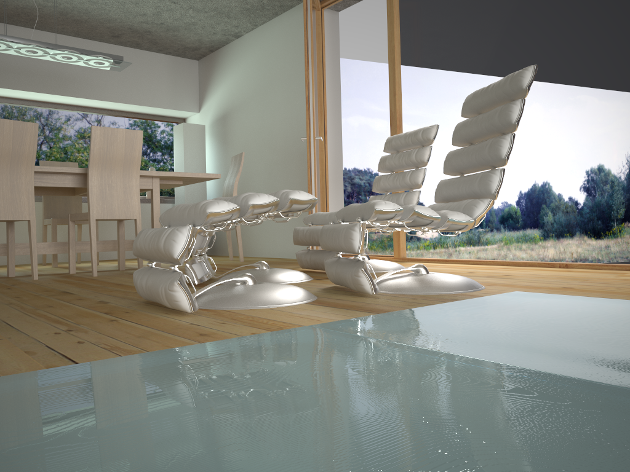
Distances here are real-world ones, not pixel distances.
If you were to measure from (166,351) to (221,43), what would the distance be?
556 centimetres

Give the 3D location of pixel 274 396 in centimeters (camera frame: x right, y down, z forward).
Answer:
(-7, 30, 91)

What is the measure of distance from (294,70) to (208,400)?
4746 mm

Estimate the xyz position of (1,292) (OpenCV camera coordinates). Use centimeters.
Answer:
(-158, 37, 274)

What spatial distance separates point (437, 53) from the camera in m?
4.15

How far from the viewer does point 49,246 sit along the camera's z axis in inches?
167

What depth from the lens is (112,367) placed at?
1.14 metres

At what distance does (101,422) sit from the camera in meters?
0.80

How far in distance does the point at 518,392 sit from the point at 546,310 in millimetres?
945

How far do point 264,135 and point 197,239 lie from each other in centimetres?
307

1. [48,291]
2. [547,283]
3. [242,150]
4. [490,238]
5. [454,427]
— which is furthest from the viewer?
[242,150]

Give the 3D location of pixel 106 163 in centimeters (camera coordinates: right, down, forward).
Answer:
(-144, -39, 377)

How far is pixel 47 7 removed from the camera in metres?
5.17

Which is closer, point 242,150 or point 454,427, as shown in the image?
point 454,427

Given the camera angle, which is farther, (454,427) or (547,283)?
(547,283)

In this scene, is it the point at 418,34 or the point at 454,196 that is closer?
the point at 454,196

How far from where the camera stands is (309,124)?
430cm

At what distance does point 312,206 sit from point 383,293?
1.71ft

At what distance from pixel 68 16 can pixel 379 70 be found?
15.9m

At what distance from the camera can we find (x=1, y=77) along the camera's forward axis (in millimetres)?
5496

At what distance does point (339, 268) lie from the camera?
7.87ft

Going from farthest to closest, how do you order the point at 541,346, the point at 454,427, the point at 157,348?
the point at 157,348 → the point at 541,346 → the point at 454,427

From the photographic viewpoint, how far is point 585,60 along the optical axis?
329 cm
